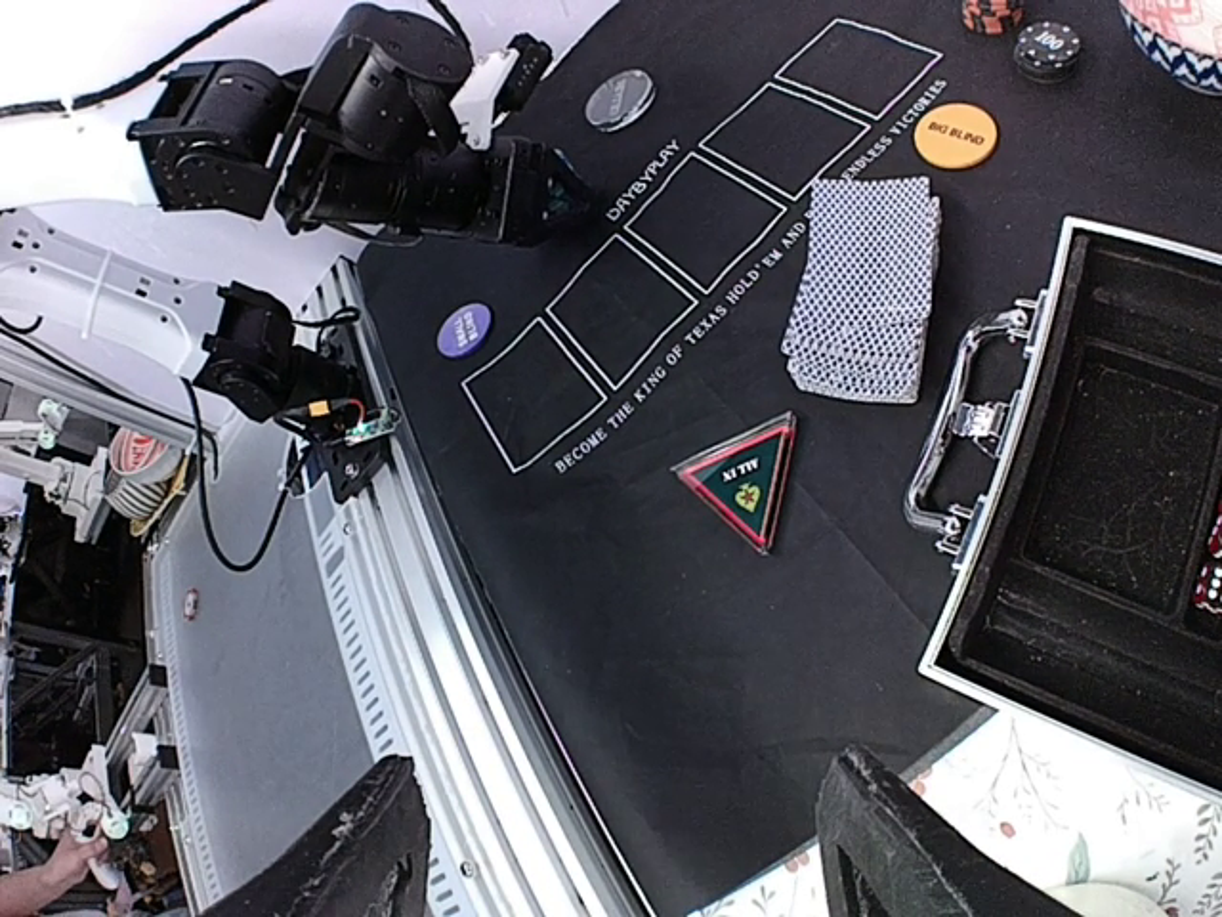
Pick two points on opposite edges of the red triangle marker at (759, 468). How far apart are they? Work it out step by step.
Actual span ≈ 5.5 cm
Endpoints: (717, 513), (795, 431)
Span in the image = √((795 − 717)² + (513 − 431)²) = 113 px
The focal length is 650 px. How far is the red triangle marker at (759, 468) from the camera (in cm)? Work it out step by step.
Distance = focal length × actual span / span in the image = 650 × 5.5 / 113 = 31.6 cm
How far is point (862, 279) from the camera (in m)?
0.287
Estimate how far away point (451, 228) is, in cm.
36.8
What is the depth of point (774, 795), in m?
0.252
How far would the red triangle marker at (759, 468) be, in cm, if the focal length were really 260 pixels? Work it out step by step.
Distance = focal length × actual span / span in the image = 260 × 5.5 / 113 = 12.7 cm
